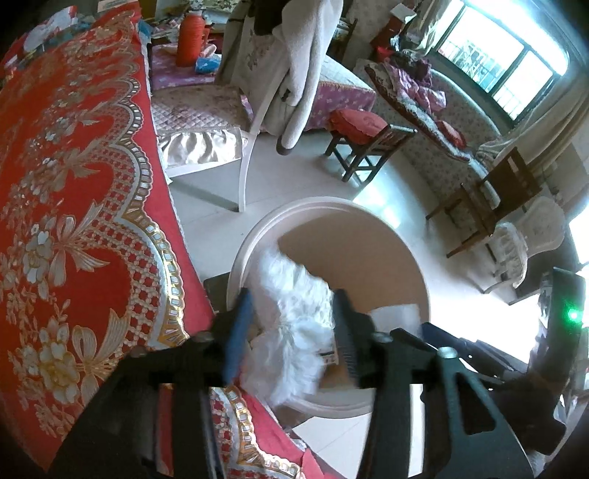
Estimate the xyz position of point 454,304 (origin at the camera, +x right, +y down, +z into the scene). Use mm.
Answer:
(1149, 448, 1241)

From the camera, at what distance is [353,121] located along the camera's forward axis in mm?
1127

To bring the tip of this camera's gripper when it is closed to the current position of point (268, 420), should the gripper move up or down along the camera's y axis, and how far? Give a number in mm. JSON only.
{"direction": "down", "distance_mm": 105}

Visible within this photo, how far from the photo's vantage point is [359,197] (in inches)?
54.62

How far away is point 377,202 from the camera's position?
1.43 meters

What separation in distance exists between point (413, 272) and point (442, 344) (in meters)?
0.15

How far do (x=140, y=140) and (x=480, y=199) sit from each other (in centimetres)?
190.6

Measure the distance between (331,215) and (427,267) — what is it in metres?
1.33

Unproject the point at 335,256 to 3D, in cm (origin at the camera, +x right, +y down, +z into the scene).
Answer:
(7.7, 2.8, 39.2)

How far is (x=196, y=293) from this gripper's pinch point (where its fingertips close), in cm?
8.3

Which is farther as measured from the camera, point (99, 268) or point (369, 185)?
point (369, 185)

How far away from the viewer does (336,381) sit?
302mm

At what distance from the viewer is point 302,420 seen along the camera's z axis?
0.37 metres

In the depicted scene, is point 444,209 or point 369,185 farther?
point 444,209

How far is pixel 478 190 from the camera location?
1.31 meters

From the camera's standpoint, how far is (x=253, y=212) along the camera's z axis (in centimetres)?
108.3

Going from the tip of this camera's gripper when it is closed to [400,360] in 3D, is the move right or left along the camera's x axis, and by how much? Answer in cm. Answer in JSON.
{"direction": "right", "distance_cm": 3.8}

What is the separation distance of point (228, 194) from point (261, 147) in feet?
1.41

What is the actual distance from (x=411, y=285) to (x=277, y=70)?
587 mm

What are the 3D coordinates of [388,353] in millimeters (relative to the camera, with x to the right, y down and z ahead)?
(34, 39, 67)

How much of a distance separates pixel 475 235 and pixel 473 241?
45 millimetres

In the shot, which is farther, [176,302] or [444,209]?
[444,209]

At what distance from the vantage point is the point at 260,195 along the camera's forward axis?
113.7 centimetres

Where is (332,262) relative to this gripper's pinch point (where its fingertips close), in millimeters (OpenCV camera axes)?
(75, 4, 278)

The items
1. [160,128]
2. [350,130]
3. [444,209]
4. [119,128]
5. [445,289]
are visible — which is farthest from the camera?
[444,209]

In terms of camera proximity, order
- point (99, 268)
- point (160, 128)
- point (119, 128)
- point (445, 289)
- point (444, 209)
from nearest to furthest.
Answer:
point (99, 268)
point (119, 128)
point (160, 128)
point (445, 289)
point (444, 209)

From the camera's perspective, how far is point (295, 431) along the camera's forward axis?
680 mm
